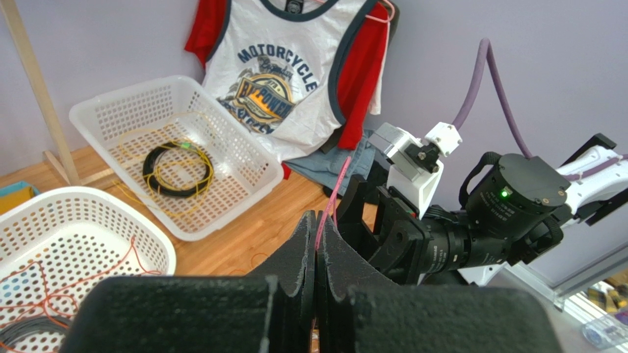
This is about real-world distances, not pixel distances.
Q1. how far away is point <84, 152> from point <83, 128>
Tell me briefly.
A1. From point <83, 128> to point <84, 152> it is 18.5 centimeters.

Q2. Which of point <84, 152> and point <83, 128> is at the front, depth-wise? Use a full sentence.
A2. Between point <83, 128> and point <84, 152>, the nearer to the camera turns out to be point <83, 128>.

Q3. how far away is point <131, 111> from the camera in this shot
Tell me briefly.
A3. By my estimate, point <131, 111> is 66.3 centimeters from the camera.

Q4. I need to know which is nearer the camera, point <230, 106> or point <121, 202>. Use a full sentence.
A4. Point <230, 106> and point <121, 202> differ in depth, and the closer of them is point <121, 202>.

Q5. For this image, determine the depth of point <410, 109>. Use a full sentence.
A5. In this image, the depth of point <410, 109> is roughly 79.2 centimeters.

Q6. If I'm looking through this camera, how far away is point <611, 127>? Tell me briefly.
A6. The picture puts point <611, 127> at a depth of 57.2 centimeters.

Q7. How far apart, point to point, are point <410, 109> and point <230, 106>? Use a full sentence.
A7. Point <230, 106> lies at a distance from point <410, 109> of about 43.9 centimeters.

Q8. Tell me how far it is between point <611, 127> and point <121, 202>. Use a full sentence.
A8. The actual distance between point <611, 127> and point <121, 202> is close to 86.9 centimeters.

